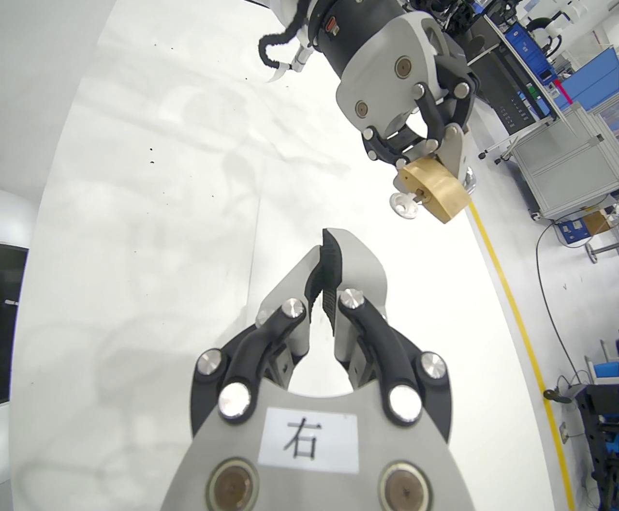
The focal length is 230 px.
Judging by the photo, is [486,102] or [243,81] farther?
[486,102]

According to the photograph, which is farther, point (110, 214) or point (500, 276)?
point (500, 276)

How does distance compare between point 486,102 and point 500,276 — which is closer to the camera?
point 500,276

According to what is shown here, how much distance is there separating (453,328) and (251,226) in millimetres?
305

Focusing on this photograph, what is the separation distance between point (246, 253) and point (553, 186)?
3281 mm

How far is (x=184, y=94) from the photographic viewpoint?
11.54 inches

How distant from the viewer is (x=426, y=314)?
307 millimetres

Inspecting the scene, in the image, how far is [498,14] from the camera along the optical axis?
268.9 cm

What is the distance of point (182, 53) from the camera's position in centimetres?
31.9

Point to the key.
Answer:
[405, 202]

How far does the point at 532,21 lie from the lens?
7.821ft

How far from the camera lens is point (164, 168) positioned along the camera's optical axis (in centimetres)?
24.7

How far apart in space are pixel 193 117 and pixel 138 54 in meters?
0.136

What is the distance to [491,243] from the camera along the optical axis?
1.816 metres

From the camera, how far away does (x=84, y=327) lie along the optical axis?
0.172 meters

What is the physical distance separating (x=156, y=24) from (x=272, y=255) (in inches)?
16.35

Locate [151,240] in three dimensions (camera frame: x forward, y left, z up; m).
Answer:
(0.216, 0.157, 0.002)

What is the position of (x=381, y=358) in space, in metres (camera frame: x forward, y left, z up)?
(0.071, -0.021, -0.036)
